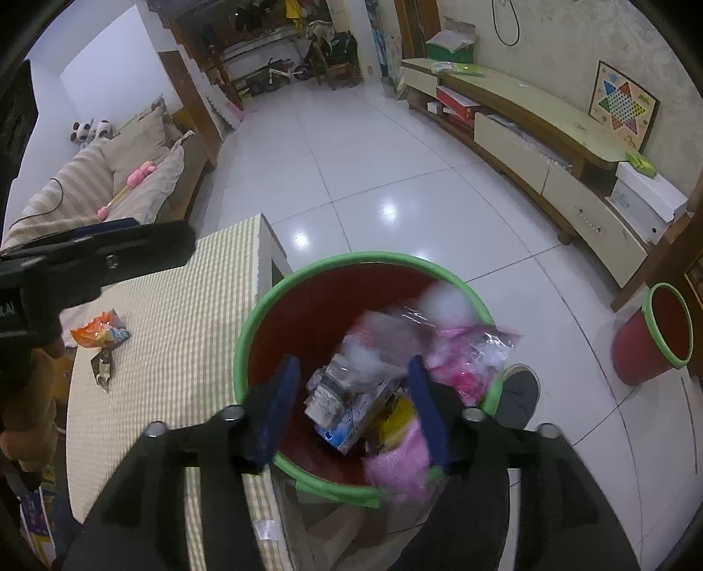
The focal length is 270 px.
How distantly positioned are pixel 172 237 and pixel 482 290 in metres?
0.810

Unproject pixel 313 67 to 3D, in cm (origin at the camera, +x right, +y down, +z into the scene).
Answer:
(-49.1, -288.3, 247.9)

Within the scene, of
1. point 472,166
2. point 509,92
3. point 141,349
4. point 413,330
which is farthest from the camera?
point 472,166

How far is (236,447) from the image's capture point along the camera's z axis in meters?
0.065

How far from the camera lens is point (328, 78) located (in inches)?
87.82

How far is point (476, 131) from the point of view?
1000 millimetres

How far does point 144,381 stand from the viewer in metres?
0.289

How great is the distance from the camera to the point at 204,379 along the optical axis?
276 mm

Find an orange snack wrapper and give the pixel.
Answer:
(99, 330)

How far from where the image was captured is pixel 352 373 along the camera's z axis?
0.920ft

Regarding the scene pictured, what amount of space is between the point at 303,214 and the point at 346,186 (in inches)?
9.38

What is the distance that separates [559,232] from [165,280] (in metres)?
1.182

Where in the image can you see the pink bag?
(462,356)

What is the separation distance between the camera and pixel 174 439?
64 millimetres

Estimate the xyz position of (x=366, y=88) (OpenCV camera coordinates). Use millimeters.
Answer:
(144, -2106, 2138)

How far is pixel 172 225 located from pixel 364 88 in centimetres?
291.8

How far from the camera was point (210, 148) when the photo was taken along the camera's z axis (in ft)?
5.547

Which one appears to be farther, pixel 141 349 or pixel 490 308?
pixel 490 308

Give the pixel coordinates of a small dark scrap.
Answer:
[101, 367]

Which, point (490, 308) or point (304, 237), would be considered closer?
point (490, 308)
